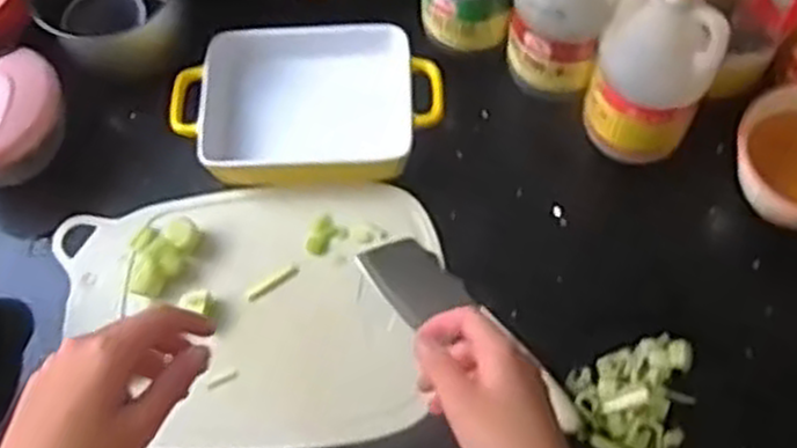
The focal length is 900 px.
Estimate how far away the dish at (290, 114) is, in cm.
80.5
